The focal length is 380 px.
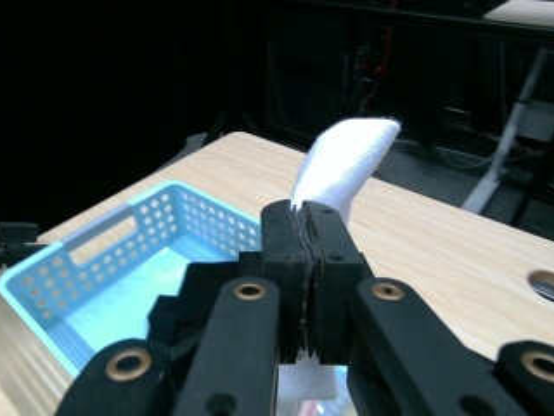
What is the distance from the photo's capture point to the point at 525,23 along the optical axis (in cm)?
94.7

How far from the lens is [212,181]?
1.953ft

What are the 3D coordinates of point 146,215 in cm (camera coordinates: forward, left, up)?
(42.8, 15.1, -0.9)

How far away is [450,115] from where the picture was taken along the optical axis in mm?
2040

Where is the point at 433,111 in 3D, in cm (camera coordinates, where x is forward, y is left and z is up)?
(164.9, -67.6, 41.6)

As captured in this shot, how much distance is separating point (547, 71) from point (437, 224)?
4.568ft

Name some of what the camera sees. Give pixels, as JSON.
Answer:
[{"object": "white cloth", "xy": [347, 160]}]

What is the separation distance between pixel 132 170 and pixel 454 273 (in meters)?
1.362

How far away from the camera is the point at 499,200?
1621 millimetres

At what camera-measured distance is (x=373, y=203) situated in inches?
21.52

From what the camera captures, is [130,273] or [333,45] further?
[333,45]

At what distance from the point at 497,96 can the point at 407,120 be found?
0.467 meters

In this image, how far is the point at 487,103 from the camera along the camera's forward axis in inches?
74.96

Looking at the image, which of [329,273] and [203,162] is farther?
[203,162]

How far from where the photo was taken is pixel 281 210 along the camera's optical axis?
108 millimetres

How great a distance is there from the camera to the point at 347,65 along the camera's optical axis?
144.3 centimetres

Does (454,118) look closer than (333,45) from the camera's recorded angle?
No

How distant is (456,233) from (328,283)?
0.475 meters
